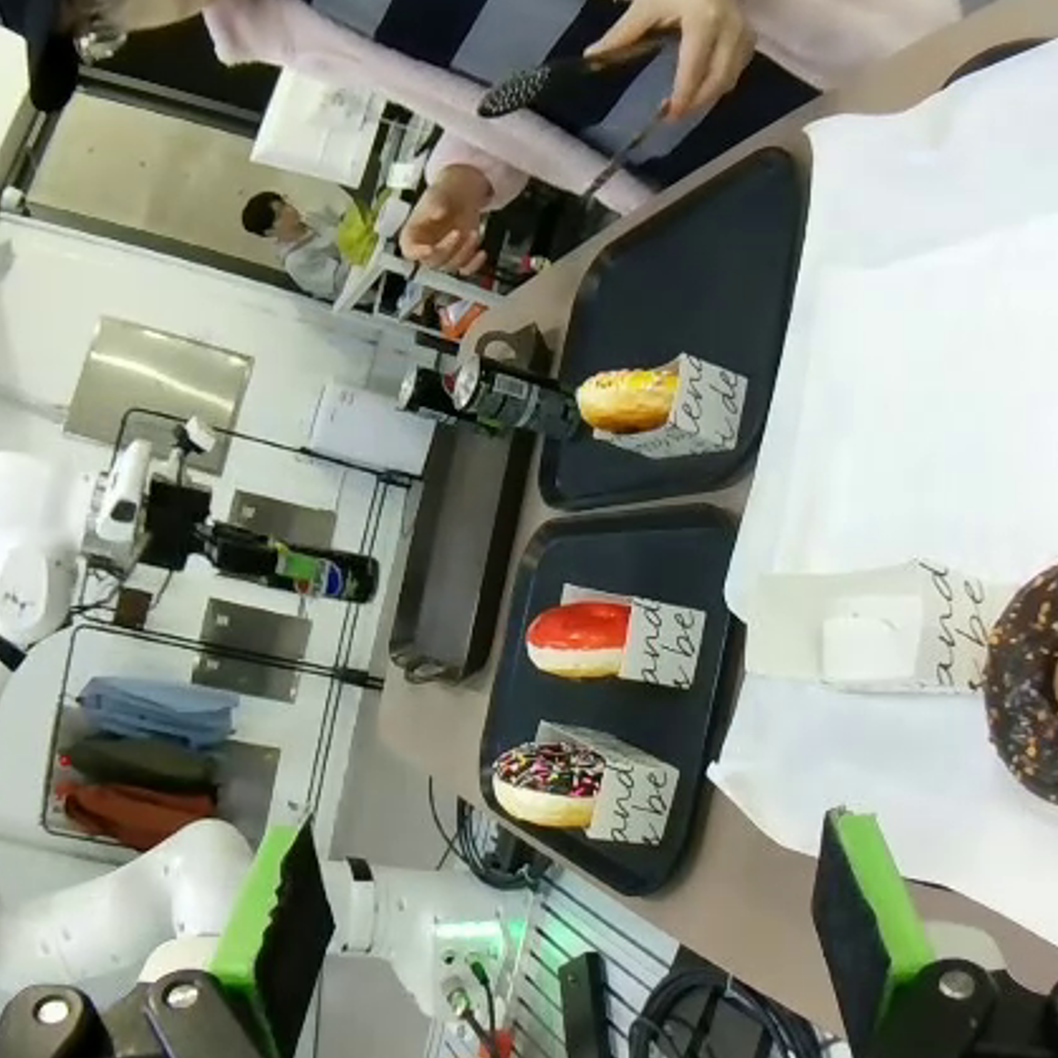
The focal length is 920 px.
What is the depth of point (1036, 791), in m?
0.30
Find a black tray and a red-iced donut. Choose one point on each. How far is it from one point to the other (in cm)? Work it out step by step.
Black tray: at (667, 554), depth: about 61.1 cm
Red-iced donut: at (576, 640), depth: about 57.9 cm
Gap in the image plane: about 8.4 cm
Depth gap = 61.1 - 57.9 = 3.2 cm
Total distance = sqrt(gap in the image plane^2 + depth gap^2) = sqrt(8.4^2 + 3.2^2) = 9.0 cm
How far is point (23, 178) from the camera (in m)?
3.74
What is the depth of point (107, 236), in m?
3.84
